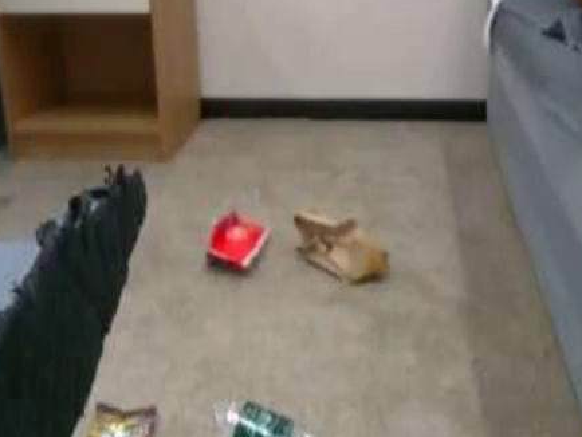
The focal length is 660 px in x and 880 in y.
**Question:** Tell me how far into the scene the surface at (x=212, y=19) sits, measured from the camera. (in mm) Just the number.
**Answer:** 1860

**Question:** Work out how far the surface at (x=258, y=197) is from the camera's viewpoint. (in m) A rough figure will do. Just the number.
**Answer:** 1.42

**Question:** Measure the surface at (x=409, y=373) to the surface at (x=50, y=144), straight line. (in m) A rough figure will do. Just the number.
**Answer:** 1.12

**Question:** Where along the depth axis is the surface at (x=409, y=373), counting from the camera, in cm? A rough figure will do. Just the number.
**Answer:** 89

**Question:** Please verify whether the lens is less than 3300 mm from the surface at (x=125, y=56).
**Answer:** Yep.

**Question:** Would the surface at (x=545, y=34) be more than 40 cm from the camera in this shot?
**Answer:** Yep.

